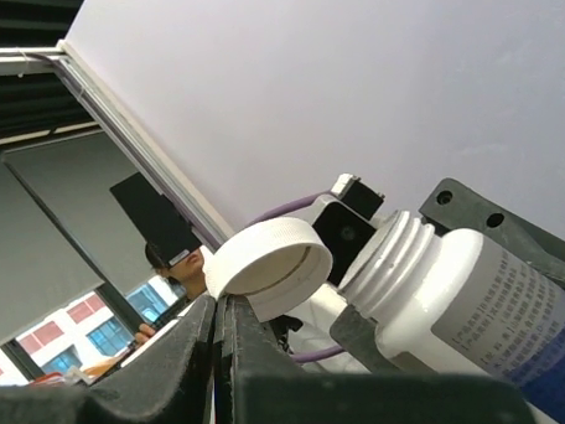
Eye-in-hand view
| range to point 119,97 | 98.8 cm. |
| distance point 305,36 to point 174,252 | 51.5 cm. |
| farther target (point 305,36, point 174,252) | Point 174,252. |
| estimated depth of point 362,10 | 71.0 cm. |
